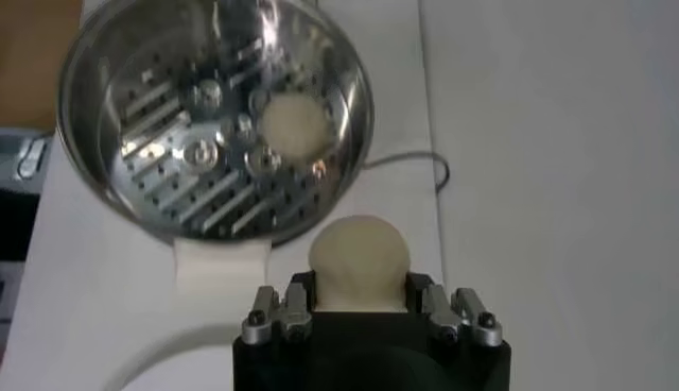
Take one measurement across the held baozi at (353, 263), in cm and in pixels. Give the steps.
Actual size ≈ 6.5 cm
Opposite edges: (309, 263), (410, 263)
Size in the image = 410 - 309 = 101 px
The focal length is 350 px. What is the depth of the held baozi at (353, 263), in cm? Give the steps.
Depth = focal length * actual size / size in the image = 350 * 6.5 / 101 = 22.5 cm
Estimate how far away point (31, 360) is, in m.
0.428
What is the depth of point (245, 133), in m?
0.415
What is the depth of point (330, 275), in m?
0.218
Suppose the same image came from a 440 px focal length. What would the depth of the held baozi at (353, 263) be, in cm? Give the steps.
Depth = focal length * actual size / size in the image = 440 * 6.5 / 101 = 28.3 cm
